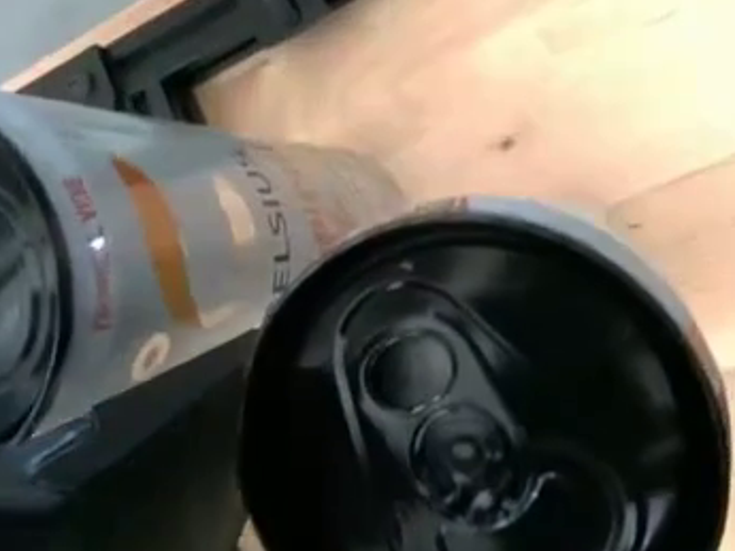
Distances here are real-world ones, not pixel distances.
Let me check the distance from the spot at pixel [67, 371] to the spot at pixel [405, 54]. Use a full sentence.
The spot at pixel [405, 54] lies at a distance from the spot at pixel [67, 371] of about 17.3 cm.

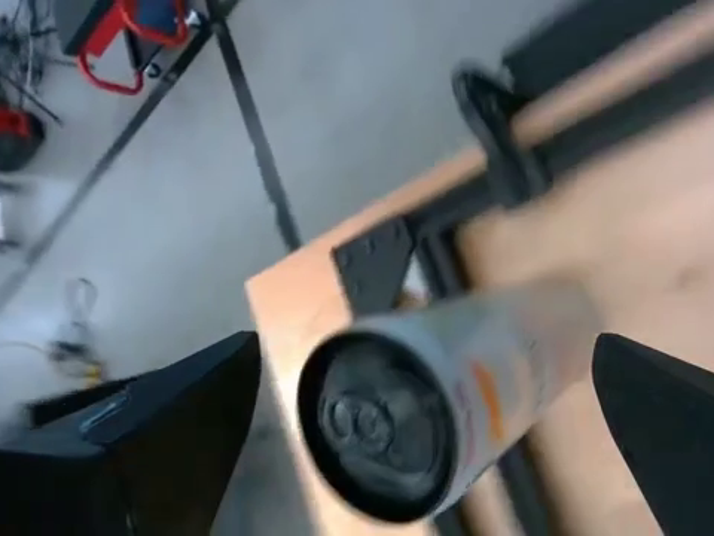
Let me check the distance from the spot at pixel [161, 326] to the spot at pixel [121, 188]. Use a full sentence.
The spot at pixel [121, 188] lies at a distance from the spot at pixel [161, 326] of about 62.6 cm.

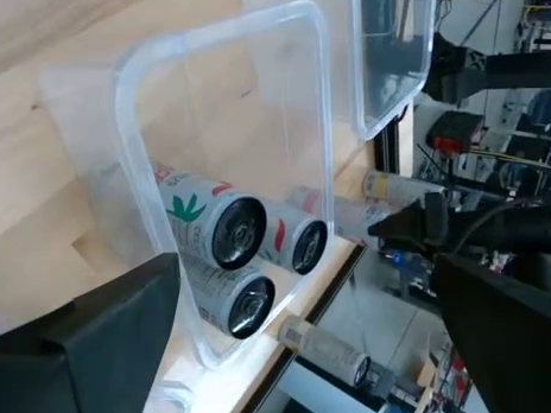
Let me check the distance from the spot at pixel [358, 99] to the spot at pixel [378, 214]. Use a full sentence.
The spot at pixel [378, 214] lies at a distance from the spot at pixel [358, 99] of about 25.6 cm.

